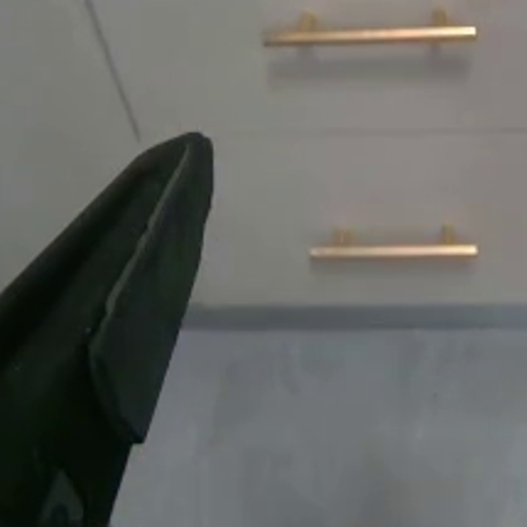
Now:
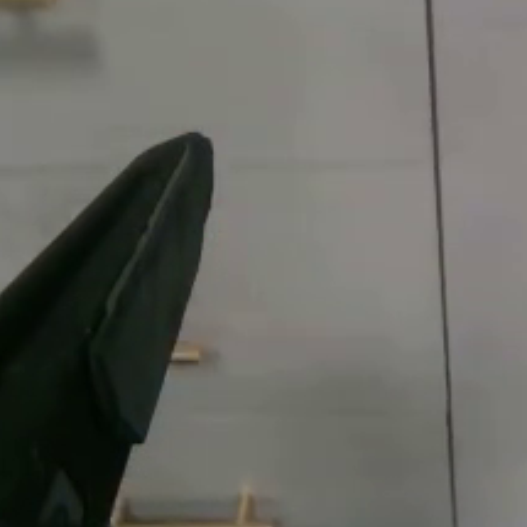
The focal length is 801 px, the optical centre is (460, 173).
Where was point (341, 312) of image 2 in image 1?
out of view
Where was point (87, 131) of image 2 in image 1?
out of view
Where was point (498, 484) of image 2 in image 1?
out of view
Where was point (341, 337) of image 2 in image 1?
out of view
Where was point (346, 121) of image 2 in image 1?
out of view
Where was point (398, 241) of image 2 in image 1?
out of view
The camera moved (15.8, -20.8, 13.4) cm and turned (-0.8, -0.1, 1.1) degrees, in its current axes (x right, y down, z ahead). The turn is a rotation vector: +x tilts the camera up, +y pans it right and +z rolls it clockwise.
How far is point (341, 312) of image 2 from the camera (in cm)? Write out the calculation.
Match in image 1: out of view, so can't triangulate
Estimated depth ≈ 42.1 cm
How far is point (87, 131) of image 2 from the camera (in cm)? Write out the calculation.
Match in image 1: out of view, so can't triangulate
Estimated depth ≈ 32.3 cm
